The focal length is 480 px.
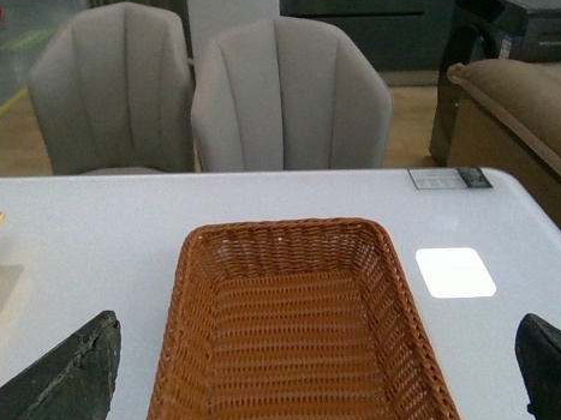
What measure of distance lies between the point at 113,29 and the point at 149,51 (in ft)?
0.414

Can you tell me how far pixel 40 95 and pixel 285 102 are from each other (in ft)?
2.304

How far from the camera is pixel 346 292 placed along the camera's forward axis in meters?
0.577

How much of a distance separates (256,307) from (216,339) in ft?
0.206

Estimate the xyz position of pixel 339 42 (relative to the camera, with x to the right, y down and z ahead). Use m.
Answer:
(0.131, -0.374, 1.074)

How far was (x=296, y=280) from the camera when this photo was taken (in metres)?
0.594

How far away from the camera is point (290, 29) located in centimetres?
108.6

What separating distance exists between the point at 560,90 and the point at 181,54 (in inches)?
39.09

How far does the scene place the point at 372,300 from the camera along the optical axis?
21.46 inches

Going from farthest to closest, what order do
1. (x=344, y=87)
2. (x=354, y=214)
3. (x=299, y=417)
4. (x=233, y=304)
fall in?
1. (x=344, y=87)
2. (x=354, y=214)
3. (x=233, y=304)
4. (x=299, y=417)

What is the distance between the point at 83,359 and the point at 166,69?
1.267 meters

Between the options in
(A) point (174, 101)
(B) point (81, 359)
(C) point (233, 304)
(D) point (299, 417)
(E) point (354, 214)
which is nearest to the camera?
(B) point (81, 359)

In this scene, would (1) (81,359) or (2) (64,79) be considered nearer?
(1) (81,359)

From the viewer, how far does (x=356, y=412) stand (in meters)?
0.438

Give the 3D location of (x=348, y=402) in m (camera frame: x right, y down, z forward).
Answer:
(0.065, 0.182, 0.447)

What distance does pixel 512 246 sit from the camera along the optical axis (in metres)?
0.685

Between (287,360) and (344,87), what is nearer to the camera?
(287,360)

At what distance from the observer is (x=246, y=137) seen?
1148 mm

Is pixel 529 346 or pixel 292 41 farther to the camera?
pixel 292 41

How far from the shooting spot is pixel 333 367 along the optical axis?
1.581ft

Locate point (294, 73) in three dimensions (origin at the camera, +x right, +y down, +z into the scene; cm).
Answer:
(3.3, -31.2, 110.1)

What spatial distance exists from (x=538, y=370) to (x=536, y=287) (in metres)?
0.594

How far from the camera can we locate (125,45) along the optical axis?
51.25 inches
